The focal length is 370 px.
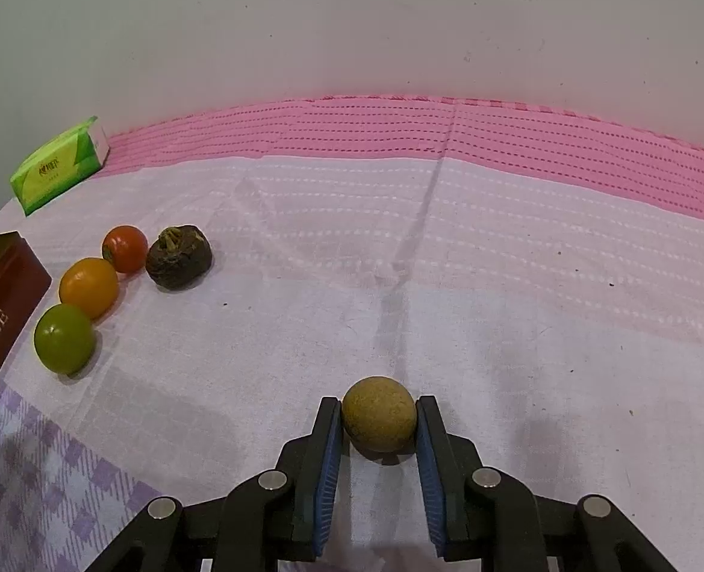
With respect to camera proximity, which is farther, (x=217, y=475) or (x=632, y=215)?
(x=632, y=215)

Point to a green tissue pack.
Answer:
[59,164]

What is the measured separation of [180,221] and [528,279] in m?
0.216

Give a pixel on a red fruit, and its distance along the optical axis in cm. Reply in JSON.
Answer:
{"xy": [124, 247], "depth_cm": 18.7}

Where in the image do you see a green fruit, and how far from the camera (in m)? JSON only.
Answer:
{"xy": [64, 338], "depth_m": 0.140}

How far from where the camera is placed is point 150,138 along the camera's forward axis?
39.9cm

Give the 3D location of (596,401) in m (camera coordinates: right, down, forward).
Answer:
(0.090, 0.041, 0.110)

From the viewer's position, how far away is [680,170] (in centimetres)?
22.5

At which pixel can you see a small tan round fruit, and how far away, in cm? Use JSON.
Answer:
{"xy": [379, 413], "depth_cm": 10.4}

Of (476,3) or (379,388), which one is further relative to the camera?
(476,3)

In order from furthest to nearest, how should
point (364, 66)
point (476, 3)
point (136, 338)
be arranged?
1. point (364, 66)
2. point (476, 3)
3. point (136, 338)

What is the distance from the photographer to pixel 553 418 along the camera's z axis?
0.359 feet

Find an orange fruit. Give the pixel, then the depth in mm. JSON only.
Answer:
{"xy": [89, 288], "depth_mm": 164}

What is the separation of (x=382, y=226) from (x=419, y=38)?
248 mm

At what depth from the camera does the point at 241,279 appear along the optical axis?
0.182 m

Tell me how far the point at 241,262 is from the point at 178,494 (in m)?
0.120

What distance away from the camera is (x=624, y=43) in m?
0.232

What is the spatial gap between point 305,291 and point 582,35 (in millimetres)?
356

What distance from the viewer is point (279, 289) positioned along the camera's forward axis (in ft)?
0.569

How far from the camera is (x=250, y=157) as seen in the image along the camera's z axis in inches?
11.29

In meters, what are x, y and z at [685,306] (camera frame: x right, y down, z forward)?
(0.170, 0.006, 0.132)

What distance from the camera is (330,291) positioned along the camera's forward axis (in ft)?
0.550
